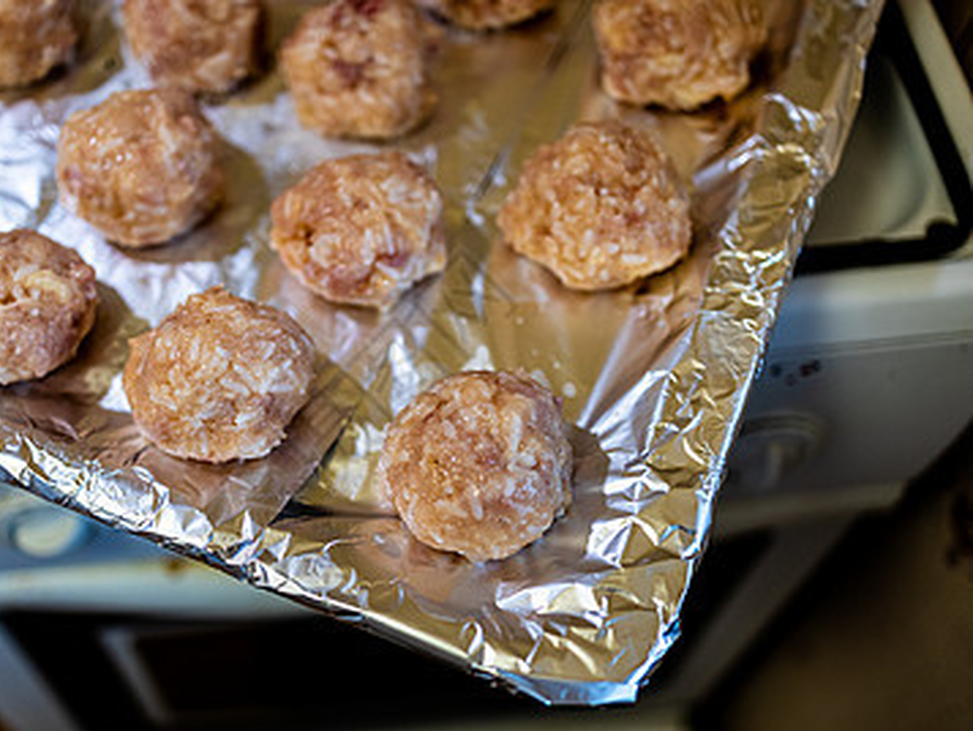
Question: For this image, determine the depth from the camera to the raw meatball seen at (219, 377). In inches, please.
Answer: 17.7 inches

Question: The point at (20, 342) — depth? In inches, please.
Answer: 18.1 inches

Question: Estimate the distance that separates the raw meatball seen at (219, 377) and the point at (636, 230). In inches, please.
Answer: 4.7 inches

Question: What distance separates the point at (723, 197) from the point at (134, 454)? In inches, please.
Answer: 7.0 inches

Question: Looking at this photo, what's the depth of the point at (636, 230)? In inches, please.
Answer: 18.5 inches

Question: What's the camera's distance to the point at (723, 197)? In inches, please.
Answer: 19.2 inches

